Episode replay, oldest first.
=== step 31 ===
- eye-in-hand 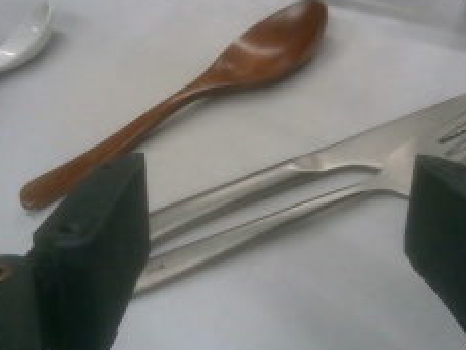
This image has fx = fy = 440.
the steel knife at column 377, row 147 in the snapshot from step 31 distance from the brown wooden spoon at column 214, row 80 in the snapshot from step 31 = 0.09 m.
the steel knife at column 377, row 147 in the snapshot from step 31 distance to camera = 0.19 m.
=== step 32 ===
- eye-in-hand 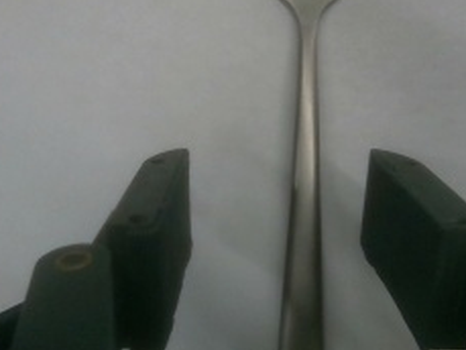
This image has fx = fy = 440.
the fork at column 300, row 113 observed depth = 0.12 m.
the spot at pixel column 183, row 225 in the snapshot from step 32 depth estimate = 0.09 m.
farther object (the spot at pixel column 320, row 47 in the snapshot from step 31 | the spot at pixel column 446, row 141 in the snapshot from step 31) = The spot at pixel column 320, row 47 in the snapshot from step 31.
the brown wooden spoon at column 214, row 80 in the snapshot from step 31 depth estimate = 0.22 m.
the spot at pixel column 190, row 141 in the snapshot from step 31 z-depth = 0.22 m.
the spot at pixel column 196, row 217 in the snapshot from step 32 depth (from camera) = 0.12 m.
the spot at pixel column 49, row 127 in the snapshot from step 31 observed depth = 0.26 m.
